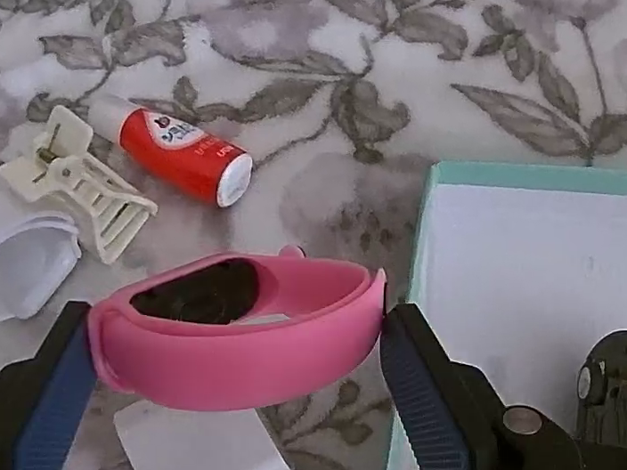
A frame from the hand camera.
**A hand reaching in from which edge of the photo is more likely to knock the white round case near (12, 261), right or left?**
left

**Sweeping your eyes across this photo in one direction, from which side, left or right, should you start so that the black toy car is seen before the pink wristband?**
right

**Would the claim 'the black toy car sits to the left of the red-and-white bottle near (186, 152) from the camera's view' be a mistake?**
yes

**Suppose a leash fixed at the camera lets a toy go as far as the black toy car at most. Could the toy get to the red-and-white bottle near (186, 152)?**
no

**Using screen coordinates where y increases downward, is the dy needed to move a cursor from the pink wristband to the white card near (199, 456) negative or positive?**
positive

